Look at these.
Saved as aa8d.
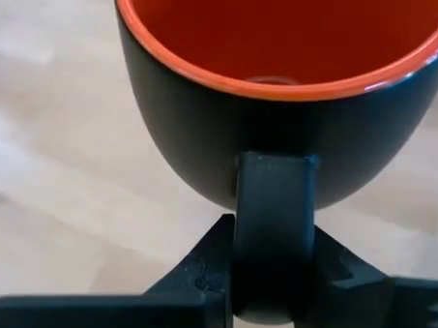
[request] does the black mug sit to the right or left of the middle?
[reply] right
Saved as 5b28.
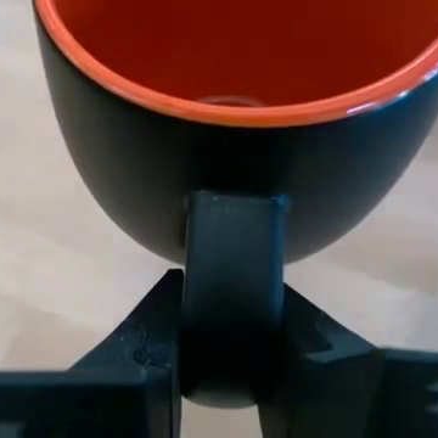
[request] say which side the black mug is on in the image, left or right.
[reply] right
